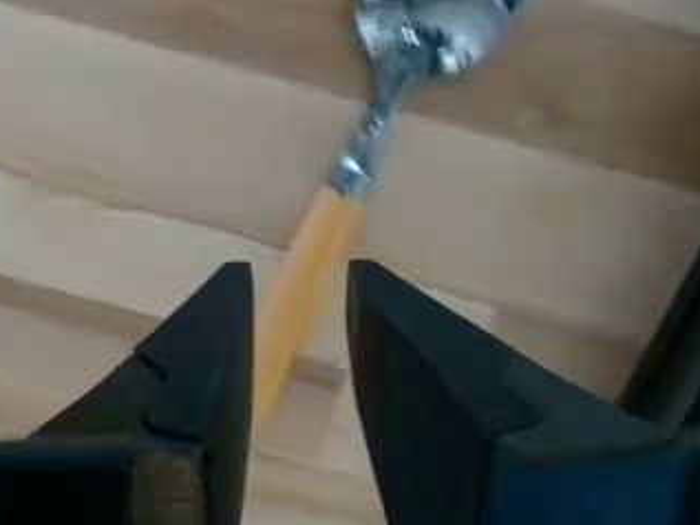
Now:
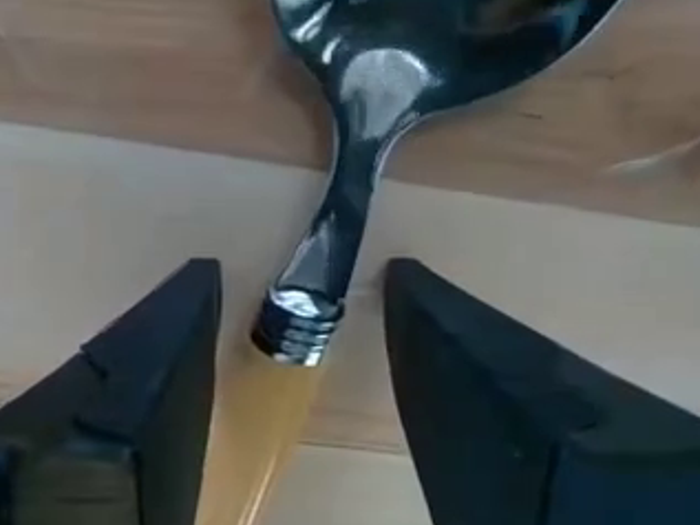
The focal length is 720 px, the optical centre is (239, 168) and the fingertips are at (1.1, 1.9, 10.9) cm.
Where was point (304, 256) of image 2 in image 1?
[356, 139]
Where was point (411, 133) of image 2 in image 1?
[412, 88]
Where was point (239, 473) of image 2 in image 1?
[305, 280]
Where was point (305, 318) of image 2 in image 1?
[354, 169]
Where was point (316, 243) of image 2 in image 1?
[365, 138]
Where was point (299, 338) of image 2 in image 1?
[350, 180]
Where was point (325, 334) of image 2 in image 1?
[363, 180]
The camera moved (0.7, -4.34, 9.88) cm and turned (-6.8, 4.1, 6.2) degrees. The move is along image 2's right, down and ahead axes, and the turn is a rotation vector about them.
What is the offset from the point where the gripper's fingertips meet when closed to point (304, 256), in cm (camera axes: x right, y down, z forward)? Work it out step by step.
Same point in image 1: (356, 139)
Lens distortion: small
Corrected for the turn = (356, 139) rotated by (6.8, -4.1, -6.2) degrees = (296, 44)
Shift in y = 44 - 256 = -212 px
Pixels from centre = 44 - 168 = -124 px
Depth = (focal length * move down - pixels from centre * move ahead) / shift = (720 * (-4.34) - (-124) * 9.88) / (-212) = (-3124.8 - (-1225.12)) / (-212) = -1899.68 / (-212) = 9.0 cm
Right of the camera = (x - centre x) * depth / focal length = (304 - 239) * 9.0 / 720 = 0.8 cm
Down from the camera = (y - centre y) * depth / focal length = (256 - 168) * 9.0 / 720 = 1.1 cm
Offset = (right, down, depth) - fingertips = (0.8, 1.1, 9.0) - (1.1, 1.9, 10.9) = (-0.3, -0.8, -1.9) cm
Between the fingers? maybe
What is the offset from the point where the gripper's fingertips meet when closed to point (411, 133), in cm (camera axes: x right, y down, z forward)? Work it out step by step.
Same point in image 1: (412, 88)
Lens distortion: small
Corrected for the turn = (412, 88) rotated by (6.8, -4.1, -6.2) degrees = (347, -14)
Shift in y = -14 - 133 = -147 px
Pixels from centre = -14 - 168 = -182 px
Depth = (focal length * move down - pixels from centre * move ahead) / shift = (720 * (-4.34) - (-182) * 9.88) / (-147) = (-3124.8 - (-1798.16)) / (-147) = -1326.64 / (-147) = 9.0 cm
Right of the camera = (x - centre x) * depth / focal length = (411 - 239) * 9.0 / 720 = 2.1 cm
Down from the camera = (y - centre y) * depth / focal length = (133 - 168) * 9.0 / 720 = -0.4 cm
Offset = (right, down, depth) - fingertips = (2.1, -0.4, 9.0) - (1.1, 1.9, 10.9) = (1.0, -2.3, -1.9) cm
Between the fingers? no
